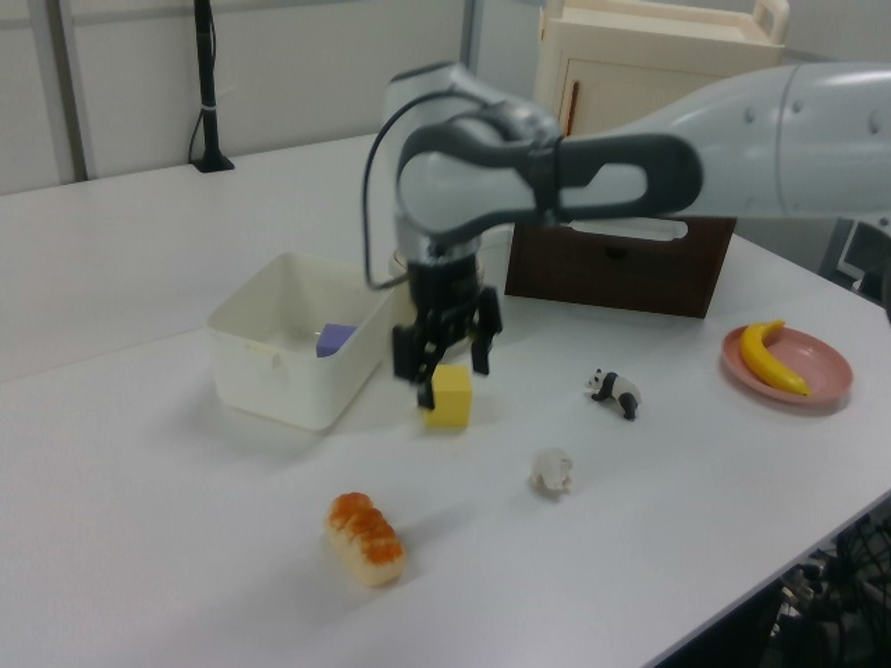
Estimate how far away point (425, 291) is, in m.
0.871
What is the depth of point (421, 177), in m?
0.693
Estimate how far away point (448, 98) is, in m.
0.779
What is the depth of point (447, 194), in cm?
68.8
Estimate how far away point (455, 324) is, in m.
0.901
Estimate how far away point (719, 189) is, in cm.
62.0
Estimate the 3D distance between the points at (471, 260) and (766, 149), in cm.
34.2
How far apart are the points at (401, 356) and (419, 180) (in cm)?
24.3
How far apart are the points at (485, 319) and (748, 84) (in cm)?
43.4
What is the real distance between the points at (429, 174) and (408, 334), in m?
0.221
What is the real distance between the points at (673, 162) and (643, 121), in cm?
4.6
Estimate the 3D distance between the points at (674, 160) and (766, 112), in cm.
7.0
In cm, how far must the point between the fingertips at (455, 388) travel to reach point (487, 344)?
6.2
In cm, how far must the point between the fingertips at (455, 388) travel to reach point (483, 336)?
6.8
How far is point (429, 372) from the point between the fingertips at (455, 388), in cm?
6.9
